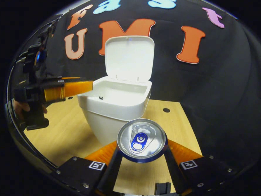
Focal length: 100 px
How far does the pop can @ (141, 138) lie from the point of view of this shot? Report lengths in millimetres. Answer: About 106 mm from the camera.
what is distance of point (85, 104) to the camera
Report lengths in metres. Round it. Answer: 0.23 m.
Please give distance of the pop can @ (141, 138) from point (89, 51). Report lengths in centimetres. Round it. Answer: Just about 71 cm.
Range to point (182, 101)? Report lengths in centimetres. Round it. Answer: 64 cm or so.
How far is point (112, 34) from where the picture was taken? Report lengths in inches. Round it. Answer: It's roughly 17 in from the lens.
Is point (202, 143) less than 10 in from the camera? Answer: no
